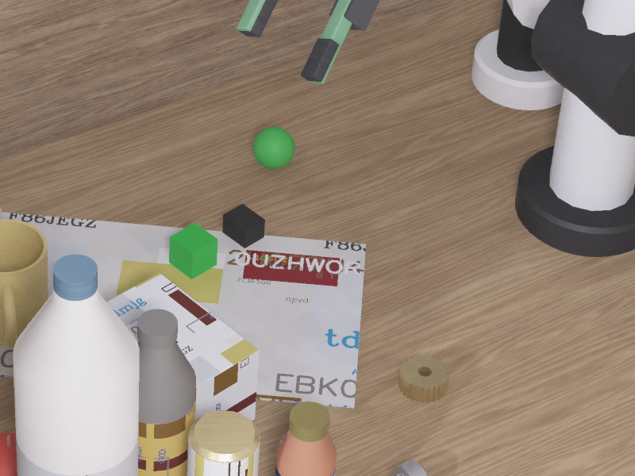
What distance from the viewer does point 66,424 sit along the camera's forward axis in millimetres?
1525

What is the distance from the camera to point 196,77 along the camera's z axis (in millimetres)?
3567

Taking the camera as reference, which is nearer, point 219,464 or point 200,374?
point 219,464

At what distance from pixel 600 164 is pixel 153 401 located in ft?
1.747

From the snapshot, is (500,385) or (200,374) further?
(500,385)

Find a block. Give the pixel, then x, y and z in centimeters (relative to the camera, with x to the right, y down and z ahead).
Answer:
(244, 225), at (-6.6, -1.1, 198.2)

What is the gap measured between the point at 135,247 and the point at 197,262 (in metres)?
0.069

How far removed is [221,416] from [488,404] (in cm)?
30.6

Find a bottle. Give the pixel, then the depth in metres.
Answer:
(76, 382), 1.506 metres

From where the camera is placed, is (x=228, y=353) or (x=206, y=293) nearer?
(x=228, y=353)

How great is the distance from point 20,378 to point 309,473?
0.255 metres

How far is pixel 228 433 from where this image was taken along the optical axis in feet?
5.342

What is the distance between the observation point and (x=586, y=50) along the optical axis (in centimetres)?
190.2

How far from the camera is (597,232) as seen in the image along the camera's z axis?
199.2 cm

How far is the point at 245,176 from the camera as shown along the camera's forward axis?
2.073m

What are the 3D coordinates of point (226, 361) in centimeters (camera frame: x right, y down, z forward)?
(-7.3, 9.8, 176.2)

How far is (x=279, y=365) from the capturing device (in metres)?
1.877

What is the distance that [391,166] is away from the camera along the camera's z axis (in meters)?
2.098

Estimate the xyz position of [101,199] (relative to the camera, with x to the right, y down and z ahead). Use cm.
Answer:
(-19.9, -3.5, 203.4)
